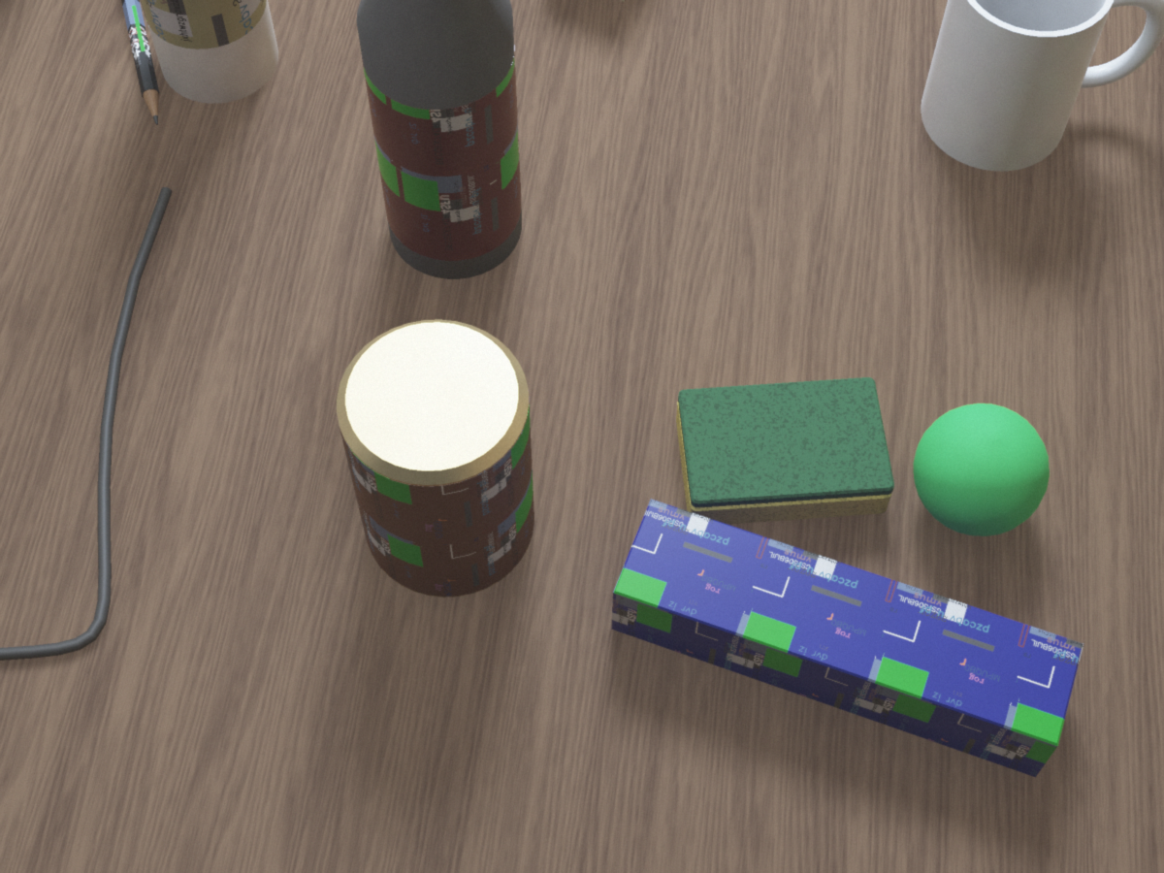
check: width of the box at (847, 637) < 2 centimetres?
No.
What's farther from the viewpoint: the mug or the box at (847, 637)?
The more distant is the mug.
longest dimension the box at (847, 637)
Around 18.3 centimetres long.
